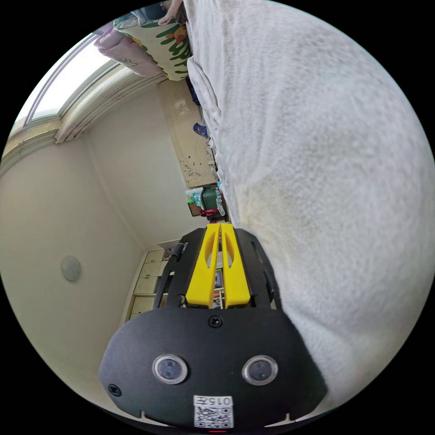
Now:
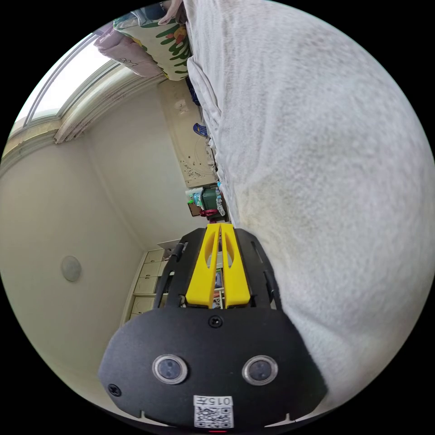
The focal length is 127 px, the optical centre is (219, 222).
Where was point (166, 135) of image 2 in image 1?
[166, 135]
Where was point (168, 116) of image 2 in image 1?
[168, 115]
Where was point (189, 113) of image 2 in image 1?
[189, 113]
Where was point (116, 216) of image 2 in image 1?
[116, 216]
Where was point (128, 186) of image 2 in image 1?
[127, 186]
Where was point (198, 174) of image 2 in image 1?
[198, 174]
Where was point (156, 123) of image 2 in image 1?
[156, 123]
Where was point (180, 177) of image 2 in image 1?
[180, 177]
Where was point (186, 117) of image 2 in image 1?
[186, 117]
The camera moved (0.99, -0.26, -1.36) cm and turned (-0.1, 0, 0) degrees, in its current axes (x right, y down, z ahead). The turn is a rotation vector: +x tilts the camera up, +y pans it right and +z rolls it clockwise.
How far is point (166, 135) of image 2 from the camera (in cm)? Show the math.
Same point in image 1: (166, 135)
Lens distortion: too large to triangulate
Depth ≈ 246.5 cm
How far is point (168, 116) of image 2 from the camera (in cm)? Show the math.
Same point in image 1: (168, 115)
Lens distortion: too large to triangulate
Depth ≈ 218.8 cm
